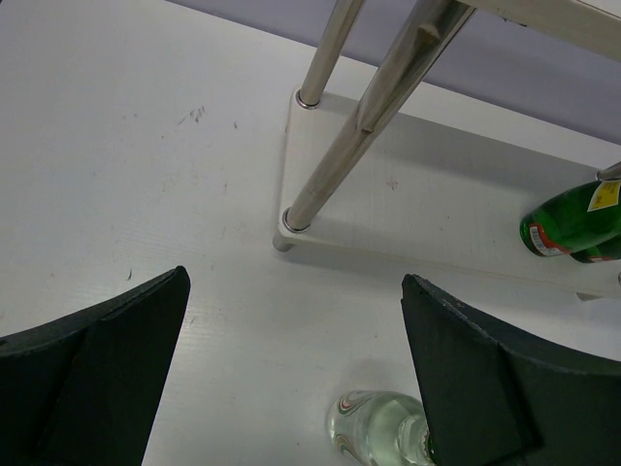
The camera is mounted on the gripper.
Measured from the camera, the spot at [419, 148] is 19 in away.
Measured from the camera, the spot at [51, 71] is 17 in away.
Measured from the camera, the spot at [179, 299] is 6 in away.
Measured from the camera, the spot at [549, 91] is 24 in away.
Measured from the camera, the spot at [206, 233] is 17 in away.
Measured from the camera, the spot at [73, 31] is 18 in away.
